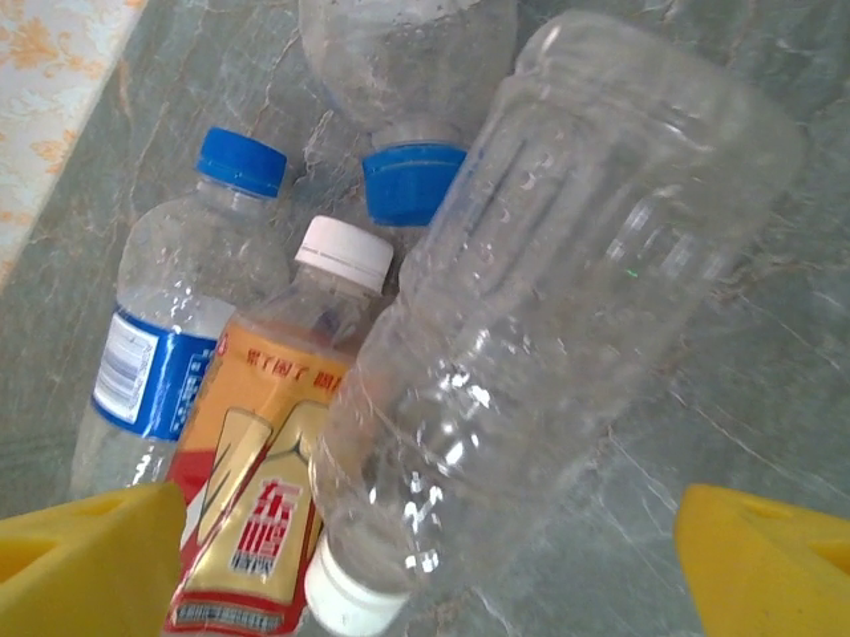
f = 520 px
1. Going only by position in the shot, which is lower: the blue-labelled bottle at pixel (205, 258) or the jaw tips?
the jaw tips
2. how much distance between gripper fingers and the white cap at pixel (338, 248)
9.4cm
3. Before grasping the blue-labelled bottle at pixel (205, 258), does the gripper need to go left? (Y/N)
Y
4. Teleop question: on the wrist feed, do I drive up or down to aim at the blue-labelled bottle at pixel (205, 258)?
up
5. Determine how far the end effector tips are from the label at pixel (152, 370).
13.1cm
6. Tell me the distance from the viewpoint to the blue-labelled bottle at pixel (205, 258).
18.3cm
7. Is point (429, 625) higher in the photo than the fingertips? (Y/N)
N
